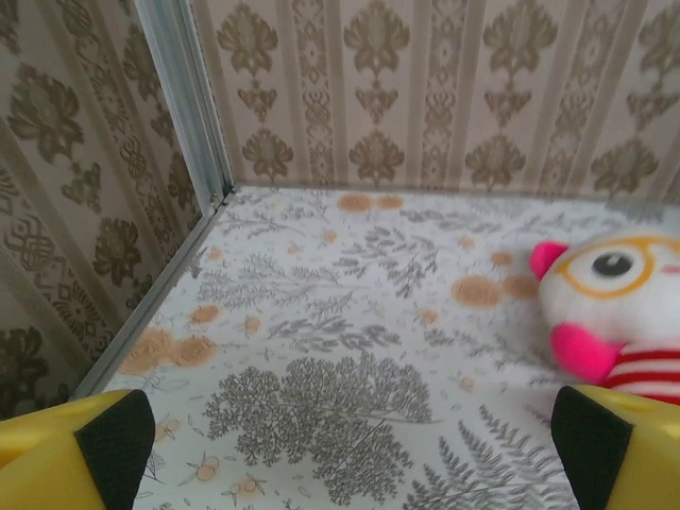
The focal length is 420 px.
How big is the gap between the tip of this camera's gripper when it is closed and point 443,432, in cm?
20.3

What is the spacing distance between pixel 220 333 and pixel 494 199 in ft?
1.08

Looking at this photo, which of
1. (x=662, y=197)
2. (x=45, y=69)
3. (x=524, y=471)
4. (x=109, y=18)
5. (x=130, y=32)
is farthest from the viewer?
(x=662, y=197)

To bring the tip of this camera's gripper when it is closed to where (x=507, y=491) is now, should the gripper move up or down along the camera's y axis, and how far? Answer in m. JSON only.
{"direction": "down", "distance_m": 0.103}

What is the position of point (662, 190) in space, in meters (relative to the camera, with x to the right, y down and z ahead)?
(0.370, -0.075, 0.475)

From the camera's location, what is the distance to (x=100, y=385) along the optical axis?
0.33 meters

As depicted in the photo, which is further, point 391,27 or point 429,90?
point 429,90

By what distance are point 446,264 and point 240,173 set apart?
1.038 feet

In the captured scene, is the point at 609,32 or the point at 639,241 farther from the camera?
the point at 609,32

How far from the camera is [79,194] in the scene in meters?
0.36

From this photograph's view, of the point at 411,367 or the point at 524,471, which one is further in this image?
the point at 411,367

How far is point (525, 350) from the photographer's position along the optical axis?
1.029 feet

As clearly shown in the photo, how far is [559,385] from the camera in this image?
11.39 inches

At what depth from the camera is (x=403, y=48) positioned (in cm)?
43.1

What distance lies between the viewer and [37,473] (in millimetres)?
62

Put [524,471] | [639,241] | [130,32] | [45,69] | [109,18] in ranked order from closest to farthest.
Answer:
[524,471]
[639,241]
[45,69]
[109,18]
[130,32]

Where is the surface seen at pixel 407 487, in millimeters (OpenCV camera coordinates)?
(38, 137, 244)

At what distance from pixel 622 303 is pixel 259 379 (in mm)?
247

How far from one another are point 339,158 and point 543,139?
23.9cm

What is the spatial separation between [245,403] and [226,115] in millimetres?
363

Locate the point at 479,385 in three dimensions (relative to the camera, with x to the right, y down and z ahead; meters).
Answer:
(0.097, 0.092, 0.293)

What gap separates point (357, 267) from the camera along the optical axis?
1.298 ft

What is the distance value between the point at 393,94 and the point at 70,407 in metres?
0.45

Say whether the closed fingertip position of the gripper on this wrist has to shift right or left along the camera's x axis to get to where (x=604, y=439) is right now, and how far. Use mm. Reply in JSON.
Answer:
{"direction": "right", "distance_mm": 47}

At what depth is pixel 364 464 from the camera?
0.26m

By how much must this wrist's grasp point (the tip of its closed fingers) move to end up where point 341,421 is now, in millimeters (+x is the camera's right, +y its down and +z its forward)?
(-3, 77, 185)

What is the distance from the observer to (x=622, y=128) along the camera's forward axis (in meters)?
0.44
